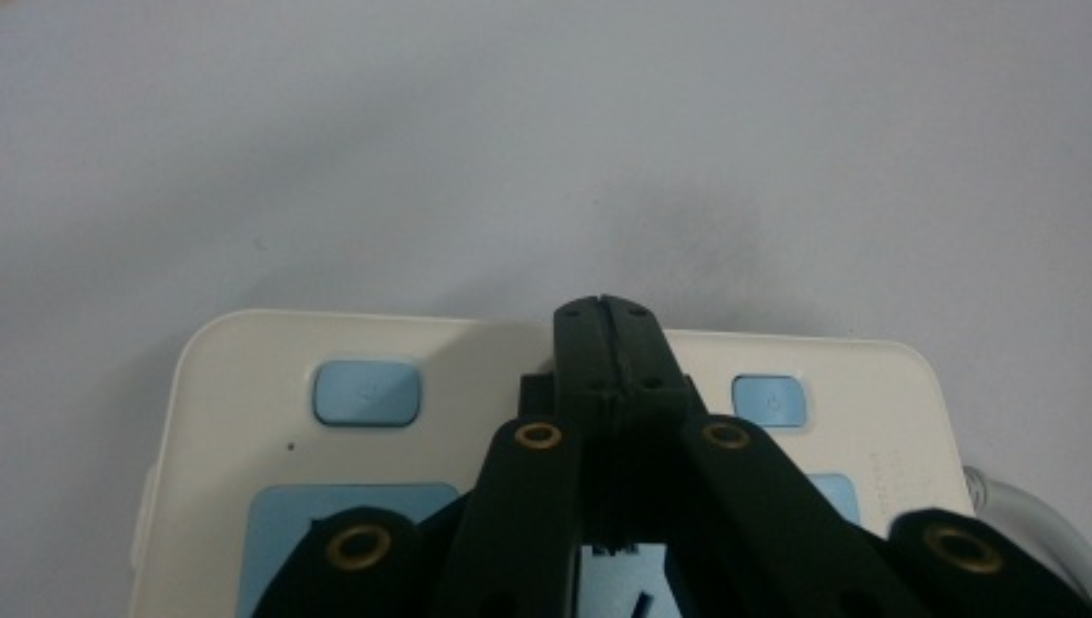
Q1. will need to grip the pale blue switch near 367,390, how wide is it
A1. 12 millimetres

